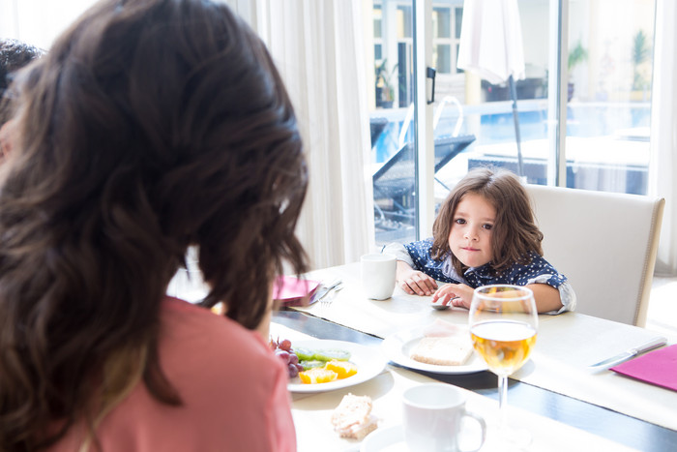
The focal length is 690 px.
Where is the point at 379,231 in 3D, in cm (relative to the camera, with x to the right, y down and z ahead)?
(23, 3, 379)

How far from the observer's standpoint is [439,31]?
12.0 ft

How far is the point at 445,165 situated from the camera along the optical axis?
3916 millimetres

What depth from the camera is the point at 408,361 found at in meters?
1.14

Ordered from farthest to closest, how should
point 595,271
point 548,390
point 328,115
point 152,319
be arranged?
point 328,115
point 595,271
point 548,390
point 152,319

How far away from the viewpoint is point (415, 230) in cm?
371

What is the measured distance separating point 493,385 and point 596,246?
0.85 m

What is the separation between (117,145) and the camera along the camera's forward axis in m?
0.52

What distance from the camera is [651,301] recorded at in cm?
396

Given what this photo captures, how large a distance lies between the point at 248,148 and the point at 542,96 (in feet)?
13.7

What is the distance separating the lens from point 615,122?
15.6 ft

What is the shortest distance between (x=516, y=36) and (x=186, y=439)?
382 centimetres

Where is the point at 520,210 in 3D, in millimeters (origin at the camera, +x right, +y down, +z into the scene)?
(476, -40, 1805)

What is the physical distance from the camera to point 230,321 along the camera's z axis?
565 mm

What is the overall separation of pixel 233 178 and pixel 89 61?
139 millimetres

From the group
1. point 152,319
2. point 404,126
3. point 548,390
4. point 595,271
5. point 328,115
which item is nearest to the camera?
point 152,319

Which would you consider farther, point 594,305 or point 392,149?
point 392,149

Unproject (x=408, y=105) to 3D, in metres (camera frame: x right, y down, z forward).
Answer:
(0.37, -0.63, 3.60)

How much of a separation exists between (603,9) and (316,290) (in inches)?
149

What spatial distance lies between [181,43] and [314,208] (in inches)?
95.5

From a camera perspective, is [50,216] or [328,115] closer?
[50,216]

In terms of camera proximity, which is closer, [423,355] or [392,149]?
[423,355]

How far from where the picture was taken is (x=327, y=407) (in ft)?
3.27
